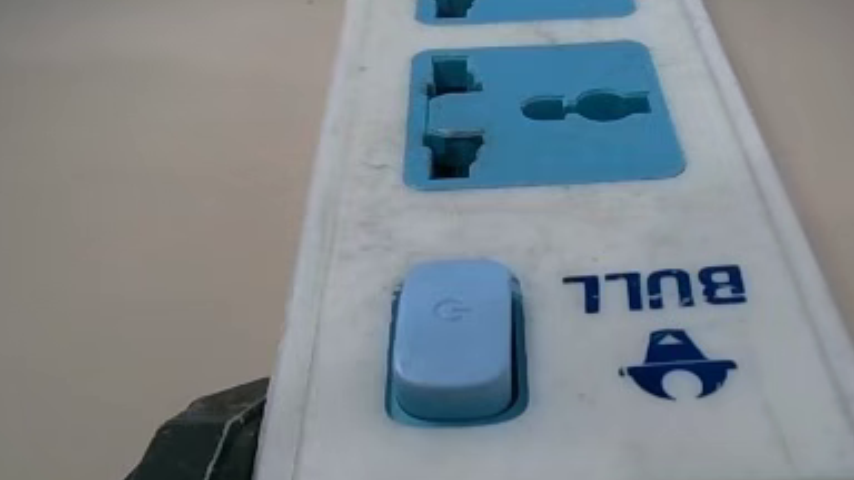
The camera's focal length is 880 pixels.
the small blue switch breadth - 1.1 cm.
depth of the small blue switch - 7.8 cm.
